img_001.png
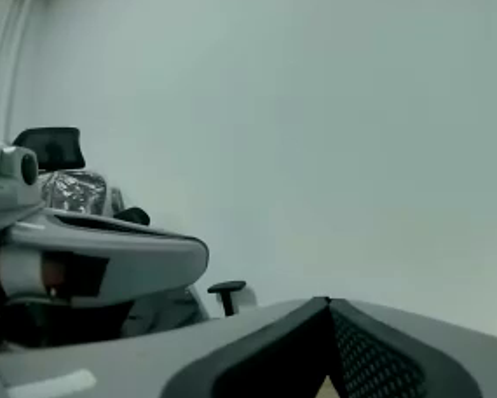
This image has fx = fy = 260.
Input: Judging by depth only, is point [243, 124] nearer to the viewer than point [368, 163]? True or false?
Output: False
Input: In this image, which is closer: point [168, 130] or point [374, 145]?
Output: Point [374, 145].
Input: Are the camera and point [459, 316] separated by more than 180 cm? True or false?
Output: False
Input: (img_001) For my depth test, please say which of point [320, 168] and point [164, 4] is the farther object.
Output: Point [164, 4] is the farther one.
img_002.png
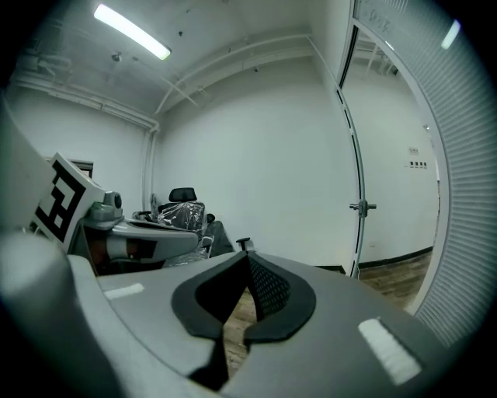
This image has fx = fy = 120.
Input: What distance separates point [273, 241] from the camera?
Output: Approximately 141 cm.
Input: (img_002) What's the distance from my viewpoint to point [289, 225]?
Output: Somewhere near 133 cm.
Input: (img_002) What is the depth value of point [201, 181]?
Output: Looks like 179 cm.
